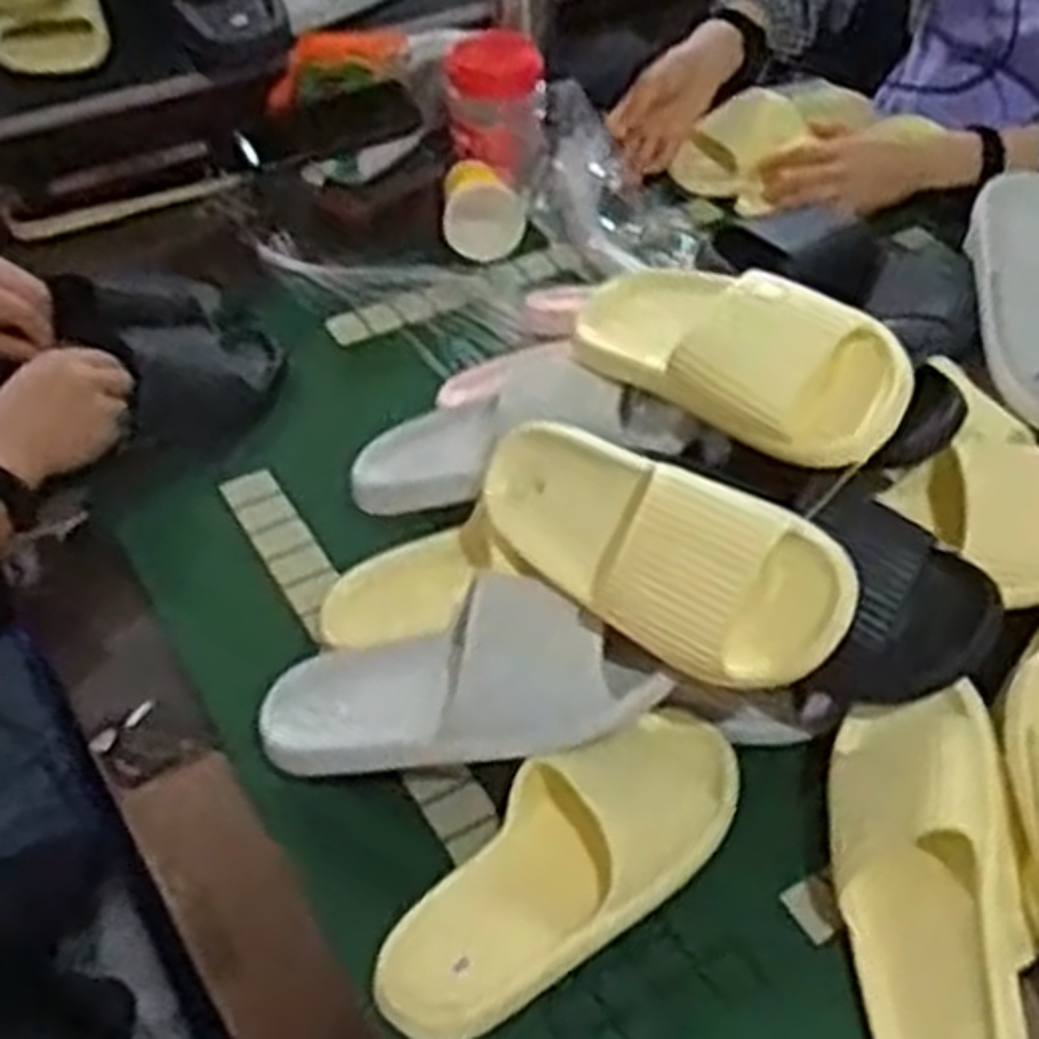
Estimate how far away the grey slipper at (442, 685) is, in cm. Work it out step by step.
Opposite edges: (263, 752), (671, 677)
True span parallel to the image plane ≈ 24.7 cm
Apparent span = sqrt((671 - 263)^2 + (752 - 677)^2) = 415 px
Focal length ≈ 1410 px
Distance = focal length * true span / apparent span = 1410 * 24.7 / 415 = 83.9 cm
